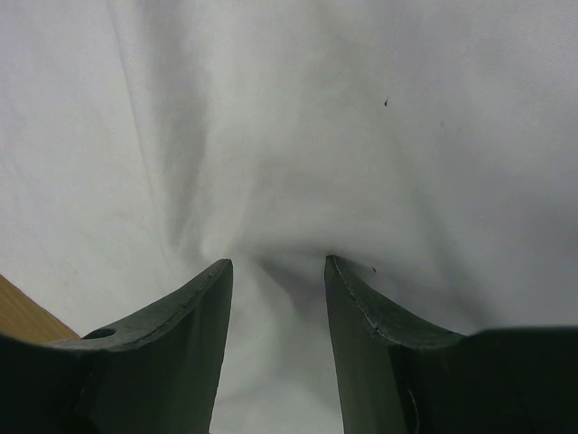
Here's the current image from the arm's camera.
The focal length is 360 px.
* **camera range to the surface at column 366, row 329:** 3 in
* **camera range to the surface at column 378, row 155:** 5 in
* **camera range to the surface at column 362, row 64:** 5 in
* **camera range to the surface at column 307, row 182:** 6 in
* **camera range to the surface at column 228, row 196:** 6 in
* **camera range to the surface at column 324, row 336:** 6 in
